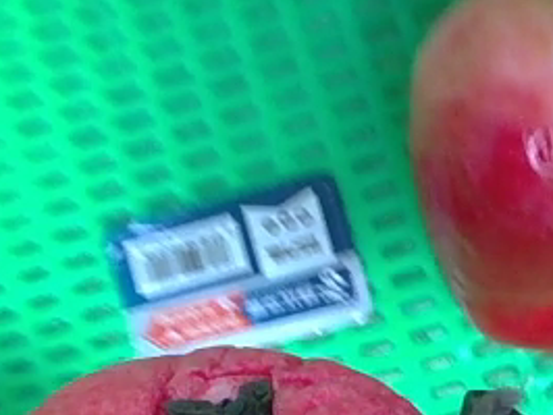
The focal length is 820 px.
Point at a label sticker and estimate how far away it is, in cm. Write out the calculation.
Pixel: (260, 266)
Edge pixels: (125, 304), (352, 246)
Size in the image = sqrt((352 - 125)^2 + (304 - 246)^2) = 234 px
Real size: about 5.4 cm
Distance = focal length * real size / size in the image = 820 * 5.4 / 234 = 18.9 cm
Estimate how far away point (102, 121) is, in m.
0.190
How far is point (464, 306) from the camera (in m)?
0.167
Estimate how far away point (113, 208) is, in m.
0.191
